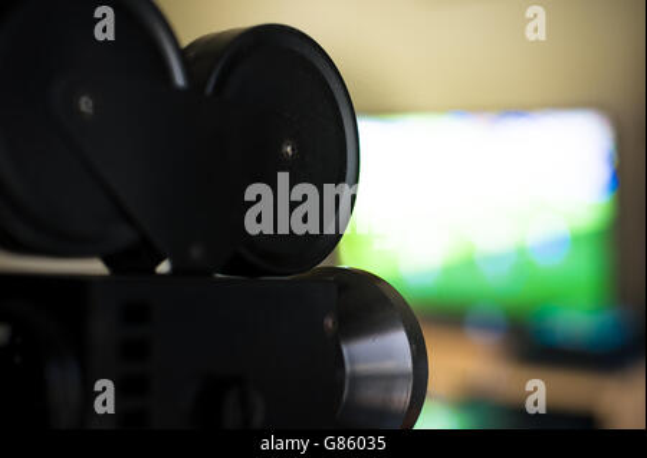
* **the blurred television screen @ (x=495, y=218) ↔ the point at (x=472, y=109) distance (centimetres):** 34
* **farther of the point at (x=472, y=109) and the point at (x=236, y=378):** point at (x=472, y=109)
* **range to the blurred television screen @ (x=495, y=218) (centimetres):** 355
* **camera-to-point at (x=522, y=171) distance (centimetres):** 356
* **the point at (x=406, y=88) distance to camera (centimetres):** 366
